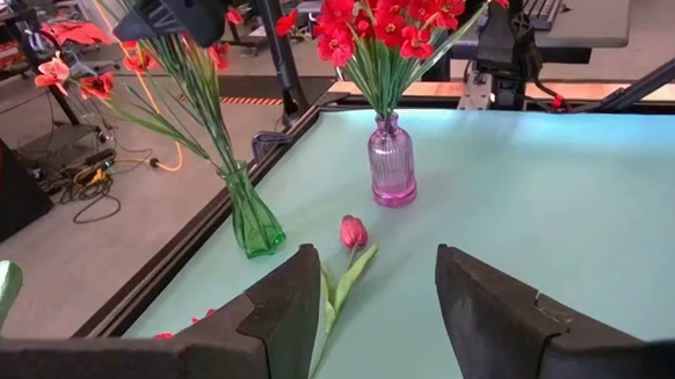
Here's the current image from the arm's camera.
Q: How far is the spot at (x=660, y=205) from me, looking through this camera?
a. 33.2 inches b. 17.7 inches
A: b
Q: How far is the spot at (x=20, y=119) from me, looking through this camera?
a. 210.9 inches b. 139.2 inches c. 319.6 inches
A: b
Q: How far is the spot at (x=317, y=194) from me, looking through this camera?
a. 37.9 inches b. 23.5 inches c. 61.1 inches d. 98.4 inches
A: b
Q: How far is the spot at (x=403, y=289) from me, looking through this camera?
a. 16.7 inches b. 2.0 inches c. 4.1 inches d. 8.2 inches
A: a
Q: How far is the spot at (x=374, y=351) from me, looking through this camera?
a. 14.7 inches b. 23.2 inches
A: a
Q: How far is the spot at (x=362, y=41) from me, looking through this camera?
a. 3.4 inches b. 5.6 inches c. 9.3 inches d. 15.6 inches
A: d
